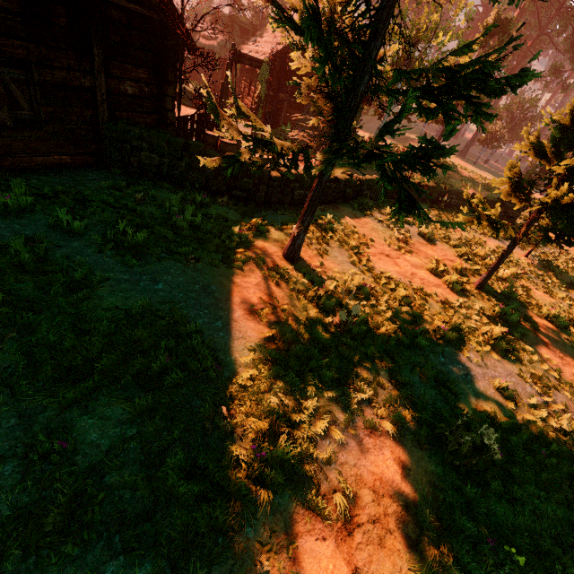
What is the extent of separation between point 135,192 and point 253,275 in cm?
416

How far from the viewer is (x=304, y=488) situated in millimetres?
3340

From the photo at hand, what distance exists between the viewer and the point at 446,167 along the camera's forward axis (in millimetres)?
3324

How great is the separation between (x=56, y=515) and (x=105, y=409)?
98 centimetres

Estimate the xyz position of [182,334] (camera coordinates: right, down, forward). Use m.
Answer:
(-1.55, 0.71, 4.26)

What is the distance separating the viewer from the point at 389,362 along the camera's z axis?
5.29 metres

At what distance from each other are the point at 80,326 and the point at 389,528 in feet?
15.3

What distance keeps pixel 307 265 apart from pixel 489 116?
4.33 meters

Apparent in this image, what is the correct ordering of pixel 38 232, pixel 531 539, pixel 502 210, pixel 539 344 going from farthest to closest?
pixel 502 210, pixel 539 344, pixel 38 232, pixel 531 539

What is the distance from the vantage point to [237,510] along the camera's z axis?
2.92 m

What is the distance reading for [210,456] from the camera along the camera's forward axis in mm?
3232

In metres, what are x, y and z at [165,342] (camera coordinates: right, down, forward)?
(-1.65, 0.75, 3.89)

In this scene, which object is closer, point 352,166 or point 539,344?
point 352,166

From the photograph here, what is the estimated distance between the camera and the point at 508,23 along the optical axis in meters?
23.0

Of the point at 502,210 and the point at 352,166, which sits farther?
the point at 502,210

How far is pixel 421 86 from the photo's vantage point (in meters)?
4.95

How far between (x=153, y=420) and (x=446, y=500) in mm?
3927

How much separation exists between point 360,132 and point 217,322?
137 feet

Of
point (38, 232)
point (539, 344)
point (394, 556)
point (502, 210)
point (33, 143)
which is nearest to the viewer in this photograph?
point (394, 556)

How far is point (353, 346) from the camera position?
17.4 feet

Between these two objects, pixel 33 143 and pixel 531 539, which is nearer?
pixel 531 539

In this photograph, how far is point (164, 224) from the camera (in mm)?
6520

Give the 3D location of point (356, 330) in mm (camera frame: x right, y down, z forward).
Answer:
(1342, 840, 5543)
